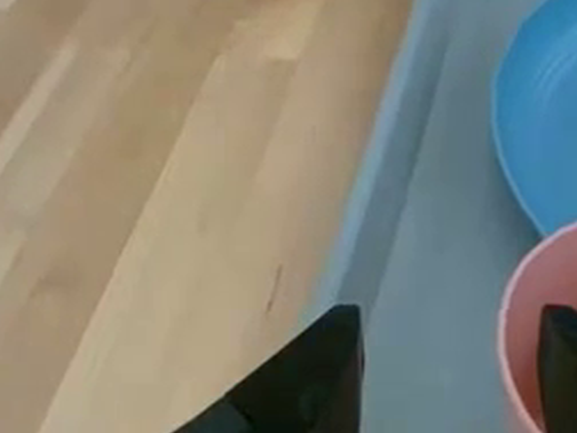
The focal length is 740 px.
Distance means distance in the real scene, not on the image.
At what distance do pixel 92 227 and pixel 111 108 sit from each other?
80 mm

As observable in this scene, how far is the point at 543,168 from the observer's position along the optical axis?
0.340 metres

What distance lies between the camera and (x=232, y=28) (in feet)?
1.457

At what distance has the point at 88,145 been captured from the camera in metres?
0.401

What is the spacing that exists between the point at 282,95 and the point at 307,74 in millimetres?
20

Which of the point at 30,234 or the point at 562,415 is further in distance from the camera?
the point at 30,234

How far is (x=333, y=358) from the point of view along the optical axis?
3.45 inches

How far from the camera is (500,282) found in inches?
12.47

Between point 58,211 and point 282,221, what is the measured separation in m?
0.111

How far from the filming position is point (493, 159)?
358 millimetres

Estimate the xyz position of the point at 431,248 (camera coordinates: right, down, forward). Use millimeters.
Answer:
(66, 15, 333)

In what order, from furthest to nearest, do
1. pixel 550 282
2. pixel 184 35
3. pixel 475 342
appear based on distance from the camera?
1. pixel 184 35
2. pixel 475 342
3. pixel 550 282

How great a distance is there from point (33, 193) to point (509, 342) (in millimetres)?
271

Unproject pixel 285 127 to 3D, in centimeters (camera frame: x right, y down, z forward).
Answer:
(-0.1, -4.7, 39.0)

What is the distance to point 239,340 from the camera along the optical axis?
32.0 cm

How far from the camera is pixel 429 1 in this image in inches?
15.72

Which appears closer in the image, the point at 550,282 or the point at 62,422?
the point at 550,282

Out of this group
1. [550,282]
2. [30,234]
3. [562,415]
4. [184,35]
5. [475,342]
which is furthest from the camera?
[184,35]

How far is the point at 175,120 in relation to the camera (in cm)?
40.4

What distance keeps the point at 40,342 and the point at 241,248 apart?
3.73 inches

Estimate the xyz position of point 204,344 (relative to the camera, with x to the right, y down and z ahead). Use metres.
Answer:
(-0.034, 0.054, 0.320)

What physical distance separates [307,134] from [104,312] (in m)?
0.133

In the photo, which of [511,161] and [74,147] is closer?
[511,161]
